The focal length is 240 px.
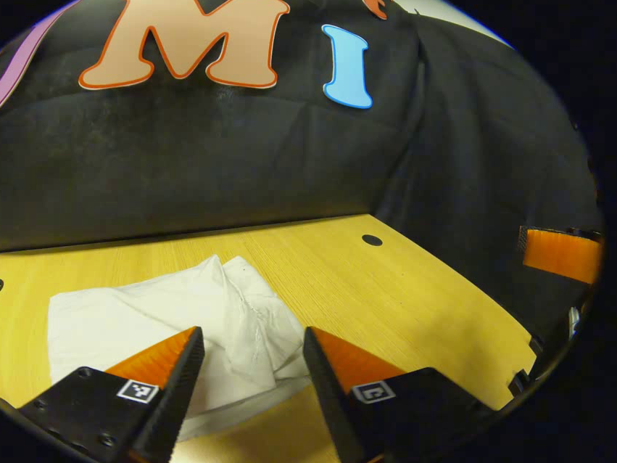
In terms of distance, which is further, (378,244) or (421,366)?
(378,244)

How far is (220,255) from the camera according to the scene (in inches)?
15.10

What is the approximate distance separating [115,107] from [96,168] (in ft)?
0.365

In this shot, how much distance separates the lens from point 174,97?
0.238m

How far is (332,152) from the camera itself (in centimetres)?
46.0

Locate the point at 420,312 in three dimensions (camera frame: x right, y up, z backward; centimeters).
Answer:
(18.2, -13.7, -31.3)

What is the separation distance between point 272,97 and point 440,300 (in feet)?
1.553

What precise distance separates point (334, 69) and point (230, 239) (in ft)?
1.430

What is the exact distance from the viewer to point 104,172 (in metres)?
0.237

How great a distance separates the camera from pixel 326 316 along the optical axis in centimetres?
29.4

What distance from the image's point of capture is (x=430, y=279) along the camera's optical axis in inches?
15.49

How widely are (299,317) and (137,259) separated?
296 mm

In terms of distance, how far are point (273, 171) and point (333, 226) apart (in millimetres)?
218

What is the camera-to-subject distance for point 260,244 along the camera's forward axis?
0.435 meters

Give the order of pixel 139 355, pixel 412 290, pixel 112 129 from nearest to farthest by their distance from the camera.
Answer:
1. pixel 139 355
2. pixel 112 129
3. pixel 412 290

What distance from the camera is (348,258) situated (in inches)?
17.19

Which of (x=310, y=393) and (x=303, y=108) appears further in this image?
(x=303, y=108)

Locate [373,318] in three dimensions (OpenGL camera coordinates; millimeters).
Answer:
(97, -134, -297)

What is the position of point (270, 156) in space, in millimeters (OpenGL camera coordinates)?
(-62, 152, -390)

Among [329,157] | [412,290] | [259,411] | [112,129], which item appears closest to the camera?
[259,411]

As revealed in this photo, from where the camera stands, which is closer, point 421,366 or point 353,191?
point 421,366

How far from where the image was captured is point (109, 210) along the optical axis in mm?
274

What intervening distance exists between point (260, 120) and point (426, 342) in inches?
17.96
